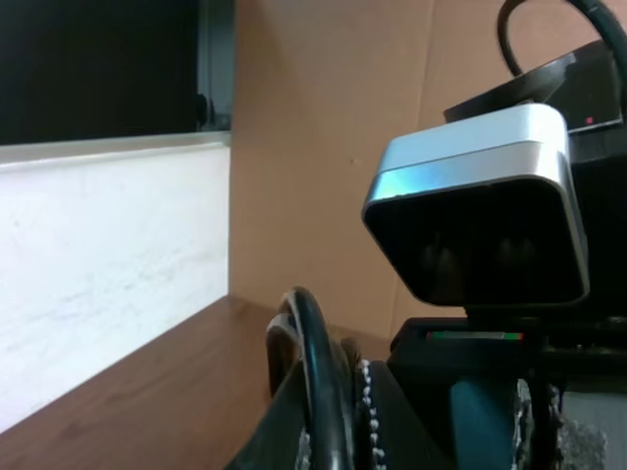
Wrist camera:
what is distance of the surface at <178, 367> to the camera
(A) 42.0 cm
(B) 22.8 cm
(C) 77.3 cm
C
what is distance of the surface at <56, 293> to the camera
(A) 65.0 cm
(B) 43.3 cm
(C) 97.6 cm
A
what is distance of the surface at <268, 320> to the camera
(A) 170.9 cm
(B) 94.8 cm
B
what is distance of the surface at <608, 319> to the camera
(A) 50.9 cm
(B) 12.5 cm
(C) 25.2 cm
B
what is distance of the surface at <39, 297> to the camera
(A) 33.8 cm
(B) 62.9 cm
B
